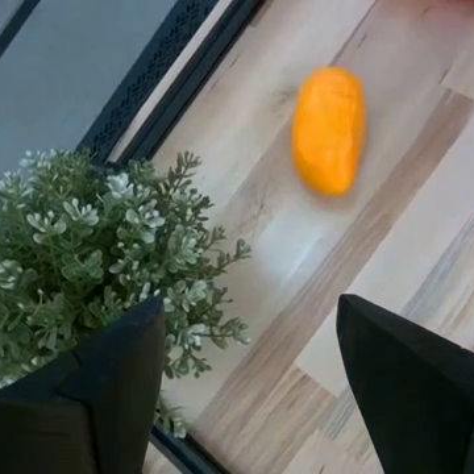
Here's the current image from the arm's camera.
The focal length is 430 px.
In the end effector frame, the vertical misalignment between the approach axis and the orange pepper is 25 millimeters up.
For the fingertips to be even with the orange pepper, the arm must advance 254 millimeters.
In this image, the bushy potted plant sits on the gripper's left.
